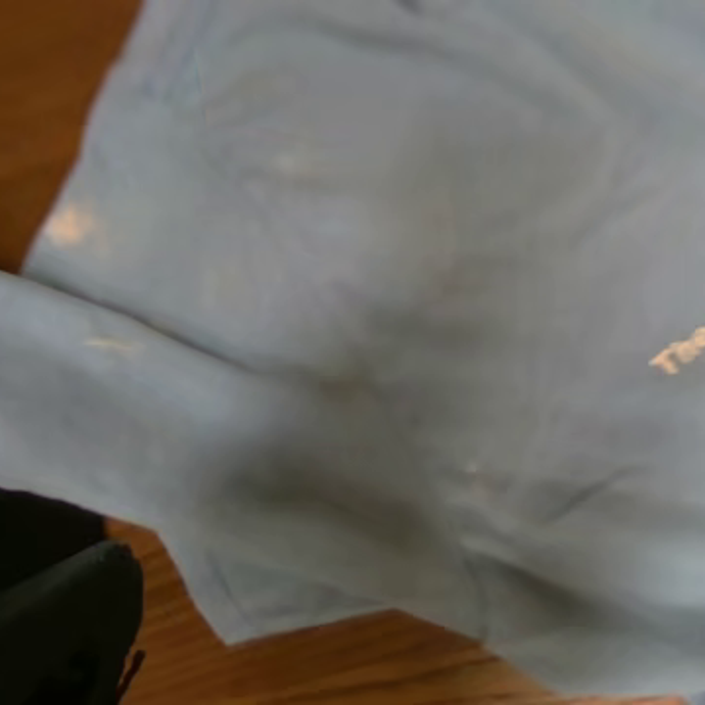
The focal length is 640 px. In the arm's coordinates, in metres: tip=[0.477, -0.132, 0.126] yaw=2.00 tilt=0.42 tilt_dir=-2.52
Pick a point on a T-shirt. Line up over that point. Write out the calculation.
T-shirt: pixel (533, 310)
Going straight down, the gripper lands at: (475, 433)
Gap right in the image ≈ 0.020 m
Gap up in the image ≈ 0.043 m
Image right, in the arm's axes = (cos(yaw), sin(yaw)) = (cos(2.00), sin(2.00)) = (-0.416, 0.909)
Image up, in the arm's axes = (-sin(yaw), cos(yaw)) = (-0.909, -0.416)
Move = gap right × image right + gap up × image up = 0.020 × (-0.416, 0.909) + 0.043 × (-0.909, -0.416) = (-0.047, 0.000) m
Target = tip + move = (0.477, -0.132) + (-0.047, 0.000) = (0.430, -0.132) m
Distance to move = √((-0.047)² + 0.000²) = 0.047 m
Lined up already (within 0.02 m)? 0.047 ≥ 0.02, so no
